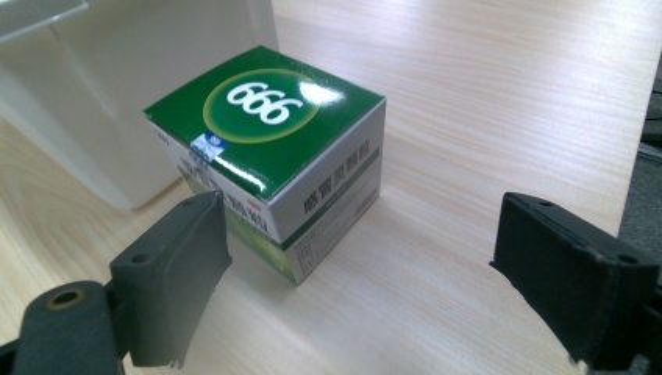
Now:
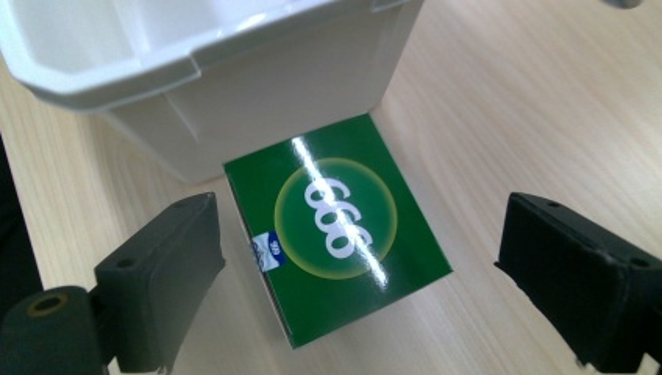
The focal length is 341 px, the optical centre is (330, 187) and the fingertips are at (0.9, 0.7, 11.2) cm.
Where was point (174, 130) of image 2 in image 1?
[86, 101]
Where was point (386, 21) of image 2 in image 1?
out of view
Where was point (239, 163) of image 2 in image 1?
[159, 104]
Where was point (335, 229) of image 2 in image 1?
[266, 108]
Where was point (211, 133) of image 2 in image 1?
[130, 115]
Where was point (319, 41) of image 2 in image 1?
out of view
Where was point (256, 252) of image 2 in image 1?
[198, 151]
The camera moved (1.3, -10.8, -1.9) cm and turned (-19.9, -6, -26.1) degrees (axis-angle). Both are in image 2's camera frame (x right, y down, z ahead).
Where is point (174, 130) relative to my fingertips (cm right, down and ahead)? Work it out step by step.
Match in image 1: (86, 101)
Lens distortion: small
Without the rotation = (86, 101) rotated by (19.9, 6, 26.1) degrees = (188, -144)
Parallax in y = -144 - 130 = -274 px
Pixels from centre = -144 - 187 = -331 px
Depth = (focal length × move down - pixels from centre × move ahead) / parallax = (341 × (-10.8) - (-331) × (-1.9)) / (-274) = (-3682.8 - 628.9) / (-274) = -4311.7 / (-274) = 15.7 cm
Right of the camera = (x - centre x) × depth / focal length = (174 - 330) × 15.7 / 341 = -7.2 cm
Down from the camera = (y - centre y) × depth / focal length = (130 - 187) × 15.7 / 341 = -2.6 cm
From the fingertips = (right, down, depth) - fingertips = (-7.2, -2.6, 15.7) - (0.9, 0.7, 11.2) = (-8.1, -3.3, 4.5) cm
Between the fingers? no
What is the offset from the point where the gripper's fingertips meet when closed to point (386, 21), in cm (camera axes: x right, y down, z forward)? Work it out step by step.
Match in image 1: out of view, so can't triangulate
Estimated depth ≈ 15.6 cm
Right of the camera = (x - centre x) × depth / focal length = (386 - 330) × 15.6 / 341 = 2.6 cm
Down from the camera = (y - centre y) × depth / focal length = (21 - 187) × 15.6 / 341 = -7.6 cm
From the fingertips = (right, down, depth) - fingertips = (2.6, -7.6, 15.6) - (0.9, 0.7, 11.2) = (1.7, -8.3, 4.4) cm
Between the fingers? no
